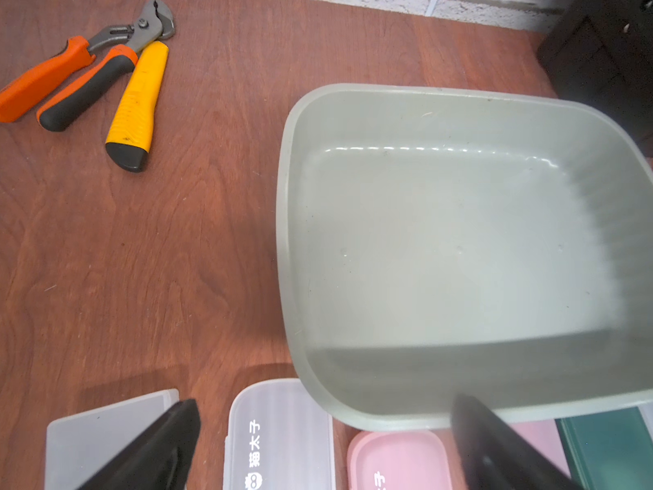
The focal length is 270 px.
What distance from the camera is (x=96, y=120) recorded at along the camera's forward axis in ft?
0.902

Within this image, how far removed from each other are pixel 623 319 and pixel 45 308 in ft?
1.639

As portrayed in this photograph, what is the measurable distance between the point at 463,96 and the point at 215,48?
281 mm

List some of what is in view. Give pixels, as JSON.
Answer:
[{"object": "frosted clear case", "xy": [281, 432]}]

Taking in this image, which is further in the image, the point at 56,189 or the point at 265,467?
the point at 56,189

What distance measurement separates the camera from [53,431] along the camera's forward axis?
0.566 feet

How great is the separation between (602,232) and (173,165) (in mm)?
435

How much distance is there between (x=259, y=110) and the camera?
304 mm

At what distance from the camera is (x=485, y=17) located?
41.5 centimetres

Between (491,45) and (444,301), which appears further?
(491,45)

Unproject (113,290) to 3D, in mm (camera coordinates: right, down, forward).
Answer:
(-174, 35, 226)

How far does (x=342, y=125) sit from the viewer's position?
26.9cm

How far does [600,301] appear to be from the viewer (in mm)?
263

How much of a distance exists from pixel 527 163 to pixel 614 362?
0.652 ft

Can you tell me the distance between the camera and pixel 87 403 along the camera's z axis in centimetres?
19.8

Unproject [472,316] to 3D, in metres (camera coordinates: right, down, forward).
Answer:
(0.131, 0.061, 0.244)

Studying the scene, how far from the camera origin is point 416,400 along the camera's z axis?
0.604 feet

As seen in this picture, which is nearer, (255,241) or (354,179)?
(255,241)
